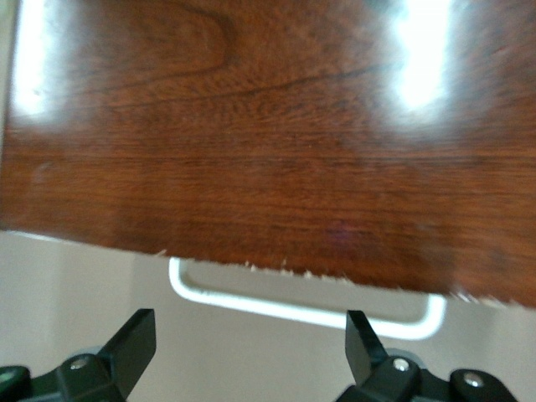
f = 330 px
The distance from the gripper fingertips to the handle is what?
about 9.6 centimetres
